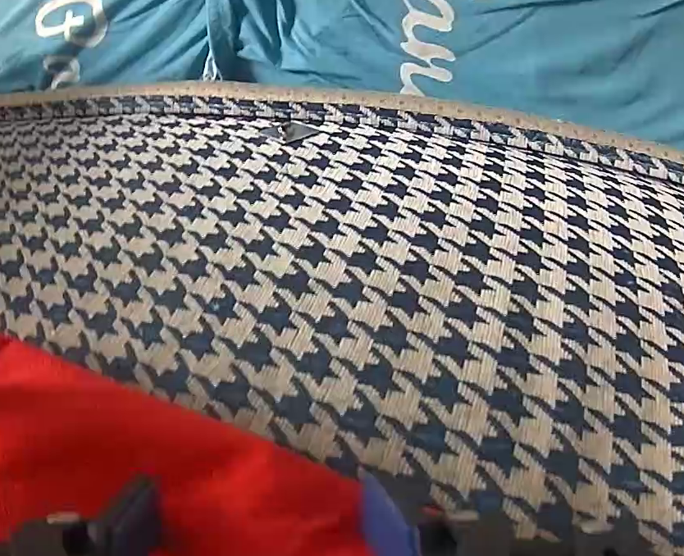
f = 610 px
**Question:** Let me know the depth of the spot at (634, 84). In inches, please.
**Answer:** 15.1 inches.

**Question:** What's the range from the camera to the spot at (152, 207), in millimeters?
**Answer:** 330 millimeters.

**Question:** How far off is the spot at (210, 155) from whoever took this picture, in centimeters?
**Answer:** 37.7 centimeters.

